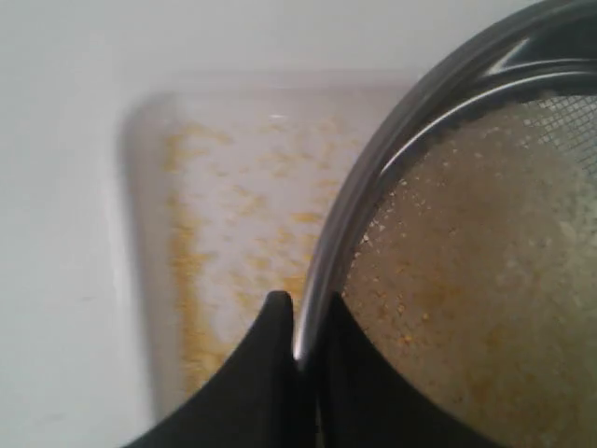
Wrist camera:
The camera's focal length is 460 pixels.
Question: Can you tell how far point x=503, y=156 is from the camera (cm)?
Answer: 14.1 cm.

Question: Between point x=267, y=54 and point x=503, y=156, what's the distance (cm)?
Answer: 10.3 cm.

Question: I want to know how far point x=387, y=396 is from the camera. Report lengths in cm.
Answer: 7.2 cm.

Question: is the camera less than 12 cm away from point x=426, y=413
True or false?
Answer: True.

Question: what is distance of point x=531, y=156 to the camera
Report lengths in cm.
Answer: 14.3 cm.

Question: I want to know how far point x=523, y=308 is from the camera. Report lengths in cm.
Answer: 13.8 cm.

